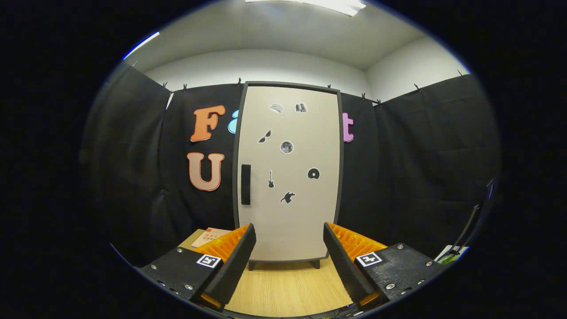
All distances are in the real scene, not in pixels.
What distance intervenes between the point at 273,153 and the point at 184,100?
1.039 metres

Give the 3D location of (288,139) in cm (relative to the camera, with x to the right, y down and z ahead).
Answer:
(0.1, -9.3, 44.8)

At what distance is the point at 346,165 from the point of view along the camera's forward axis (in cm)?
109.3

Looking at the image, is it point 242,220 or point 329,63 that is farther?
point 329,63

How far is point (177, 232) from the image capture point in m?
0.807

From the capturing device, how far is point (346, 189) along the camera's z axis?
1.086 m

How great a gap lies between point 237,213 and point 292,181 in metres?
0.217

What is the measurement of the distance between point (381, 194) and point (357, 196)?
0.693 feet

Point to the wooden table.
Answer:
(288, 283)

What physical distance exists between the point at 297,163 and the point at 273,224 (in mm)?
245

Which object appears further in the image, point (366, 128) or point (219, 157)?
point (366, 128)

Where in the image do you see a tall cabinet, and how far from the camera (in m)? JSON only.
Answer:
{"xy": [290, 177], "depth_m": 0.451}

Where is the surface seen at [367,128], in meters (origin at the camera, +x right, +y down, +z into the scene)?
(0.705, -0.370, 1.104)

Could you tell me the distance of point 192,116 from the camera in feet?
2.791

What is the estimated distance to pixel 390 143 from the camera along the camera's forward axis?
0.927m

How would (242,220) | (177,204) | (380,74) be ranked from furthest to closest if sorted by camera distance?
(380,74) → (177,204) → (242,220)

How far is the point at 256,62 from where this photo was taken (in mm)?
1040

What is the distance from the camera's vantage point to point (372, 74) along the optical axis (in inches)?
45.56

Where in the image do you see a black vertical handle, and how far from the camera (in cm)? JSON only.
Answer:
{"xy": [246, 184], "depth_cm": 42.2}

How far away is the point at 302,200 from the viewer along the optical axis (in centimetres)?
45.7
